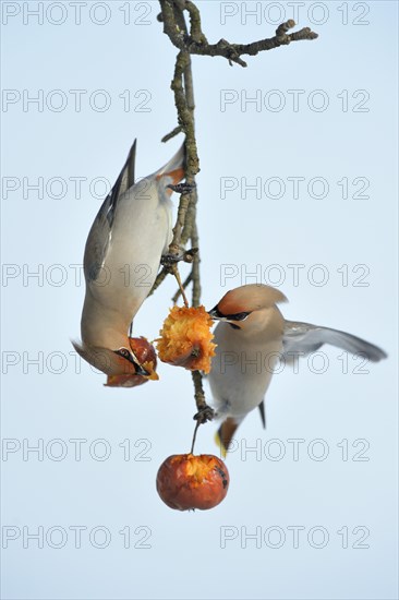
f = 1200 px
### How much is the width of the eaten apple with exposed flesh at pixel x=192, y=481?
roughly 5.1 centimeters

### How much is the width of the bohemian waxwing hanging upside down at pixel x=125, y=263?
roughly 5.9 centimeters

### In the real world, how long is the apple stem at pixel x=180, y=285?
roughly 3.1 centimeters

### From the image, estimate how long the bohemian waxwing hanging upside down at pixel x=125, y=263 really is.
roughly 19.5 centimeters

### The bohemian waxwing hanging upside down at pixel x=125, y=263 is how far from the apple stem at pixel x=180, y=285?
roughly 16.9 centimeters

